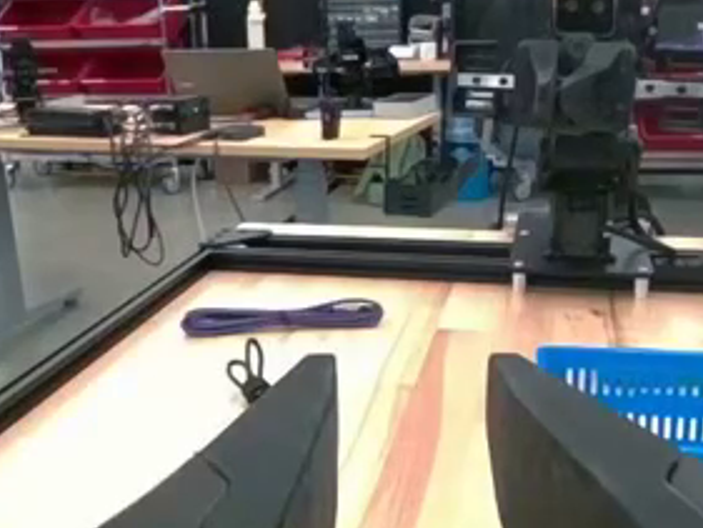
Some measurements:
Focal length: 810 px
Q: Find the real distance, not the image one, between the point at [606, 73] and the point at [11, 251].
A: ~2.65 m
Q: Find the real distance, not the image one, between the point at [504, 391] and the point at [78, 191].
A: ~4.89 m
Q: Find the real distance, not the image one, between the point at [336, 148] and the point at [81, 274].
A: ~1.82 m
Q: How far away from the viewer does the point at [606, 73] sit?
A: ~0.54 m
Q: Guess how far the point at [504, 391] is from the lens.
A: ~0.10 m
